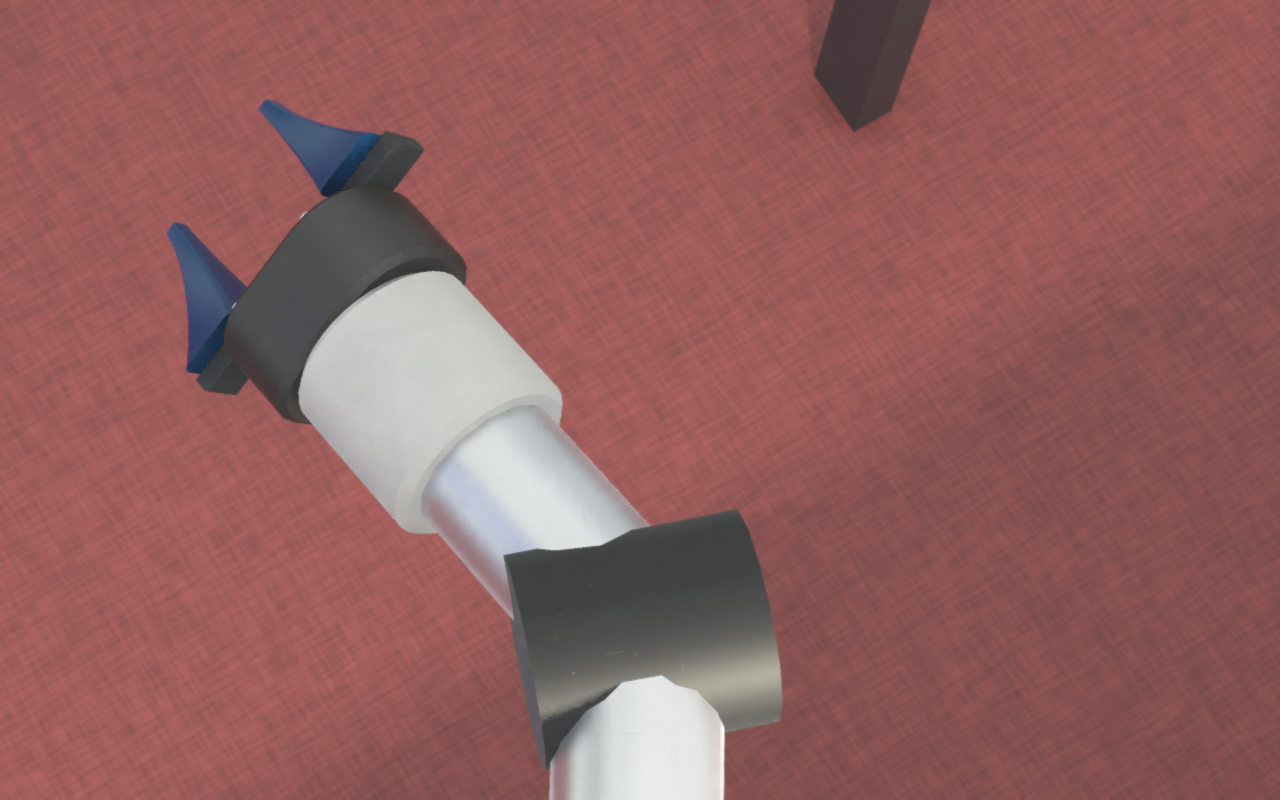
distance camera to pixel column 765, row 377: 1.86 m
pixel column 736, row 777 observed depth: 1.78 m
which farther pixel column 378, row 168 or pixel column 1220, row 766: pixel column 1220, row 766
